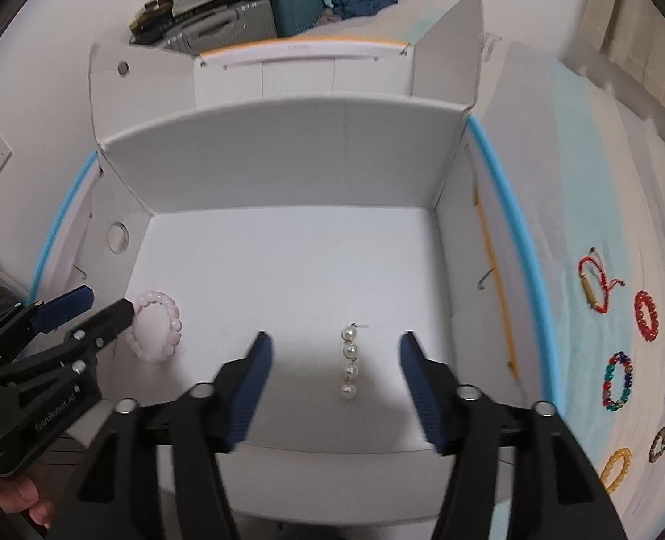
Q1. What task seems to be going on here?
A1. Moving bracelets into or out of a box

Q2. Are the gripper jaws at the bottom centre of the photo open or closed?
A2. The gripper is open.

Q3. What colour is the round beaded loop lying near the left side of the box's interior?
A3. Pale pink

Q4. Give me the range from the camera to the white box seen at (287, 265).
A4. Approx. 24.2 cm

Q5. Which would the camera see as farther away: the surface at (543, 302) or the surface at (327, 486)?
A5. The surface at (327, 486)

